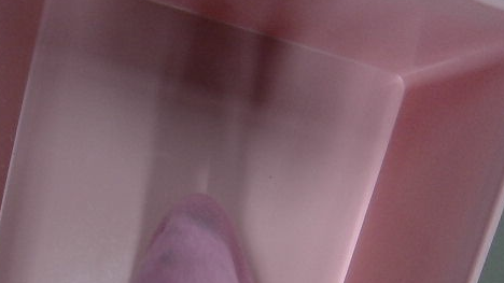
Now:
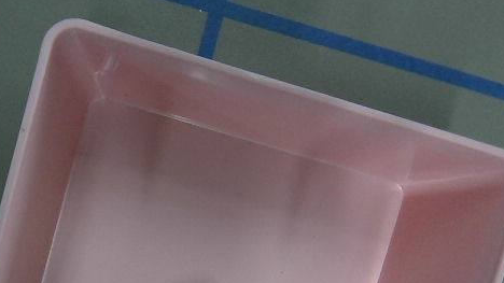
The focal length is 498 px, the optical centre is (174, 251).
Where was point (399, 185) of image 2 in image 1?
[400, 76]
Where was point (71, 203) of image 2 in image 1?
[34, 101]
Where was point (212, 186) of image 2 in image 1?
[193, 80]
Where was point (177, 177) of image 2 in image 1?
[152, 69]
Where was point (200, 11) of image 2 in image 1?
out of view
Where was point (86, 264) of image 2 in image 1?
[54, 170]
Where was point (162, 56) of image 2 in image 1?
out of view
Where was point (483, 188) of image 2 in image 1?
[497, 64]
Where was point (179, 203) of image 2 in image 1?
[156, 100]
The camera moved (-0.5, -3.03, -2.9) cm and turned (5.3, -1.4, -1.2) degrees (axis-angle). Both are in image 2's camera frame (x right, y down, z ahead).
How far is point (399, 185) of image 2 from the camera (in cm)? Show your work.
Same point in image 1: (400, 76)
Lens distortion: small
Corrected for the turn = (400, 76) rotated by (-5.3, 1.4, 1.2) degrees = (412, 129)
Disparity in y = 129 - 185 = -56 px
Pixels from centre = 129 - 251 = -122 px
Depth = (focal length * move down - pixels from centre * move ahead) / disparity = (498 * (-3.03) - (-122) * (-2.9)) / (-56) = (-1508.94 - 353.8) / (-56) = -1862.74 / (-56) = 33.3 cm
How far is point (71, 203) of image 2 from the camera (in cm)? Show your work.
Same point in image 1: (34, 101)
Lens distortion: small
Corrected for the turn = (34, 101) rotated by (-5.3, 1.4, 1.2) degrees = (53, 148)
Disparity in y = 148 - 203 = -55 px
Pixels from centre = 148 - 251 = -103 px
Depth = (focal length * move down - pixels from centre * move ahead) / disparity = (498 * (-3.03) - (-103) * (-2.9)) / (-55) = (-1508.94 - 298.7) / (-55) = -1807.64 / (-55) = 32.9 cm
